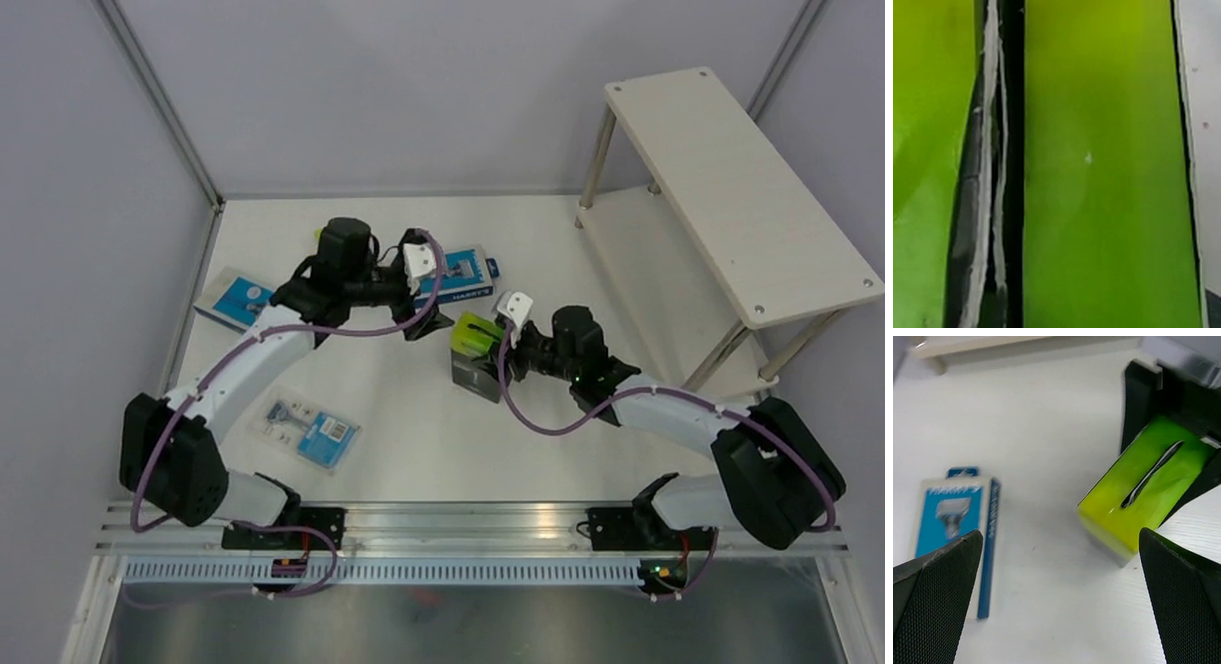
| direct distance the green-topped box at (1073, 261)–the lime-topped box at (1105, 180) (millimeters) | 12 |
| direct distance point (956, 276)–point (1082, 243) (millimeters) | 16 |
| direct distance point (1091, 269)–point (1139, 49) (millimeters) | 33 |
| direct distance point (1093, 54)–point (1208, 176) (millimeters) | 209 |
| depth of the lime-topped box at (1105, 180) (millimeters) | 83 |
| front-most of point (1208, 176), the green-topped box at (1073, 261) | green-topped box at (1073, 261) |
